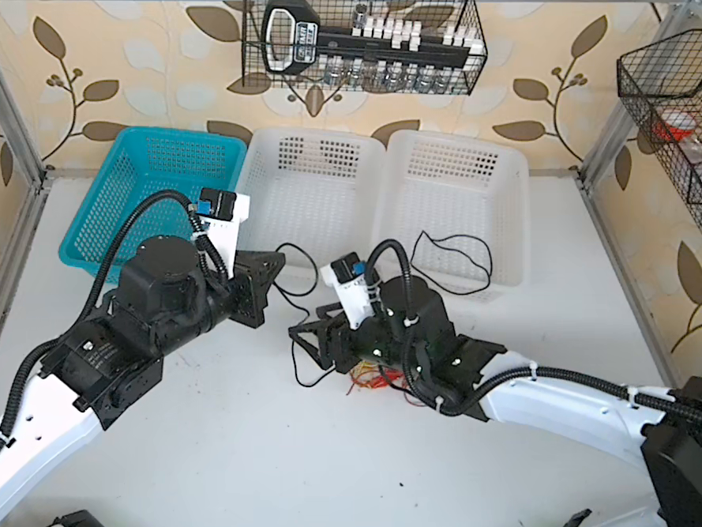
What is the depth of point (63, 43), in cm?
103.3
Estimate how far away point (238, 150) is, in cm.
113.4
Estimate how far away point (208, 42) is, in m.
1.020
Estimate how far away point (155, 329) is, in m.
0.516
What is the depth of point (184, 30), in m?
1.004
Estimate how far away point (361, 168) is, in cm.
116.1
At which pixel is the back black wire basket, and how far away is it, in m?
(311, 23), 0.834 m
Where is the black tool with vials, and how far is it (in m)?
(384, 51), 0.838 m
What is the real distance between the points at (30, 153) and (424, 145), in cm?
80.6
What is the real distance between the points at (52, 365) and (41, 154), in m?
0.858
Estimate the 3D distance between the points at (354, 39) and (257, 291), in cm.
44.2
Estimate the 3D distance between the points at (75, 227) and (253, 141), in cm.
37.3
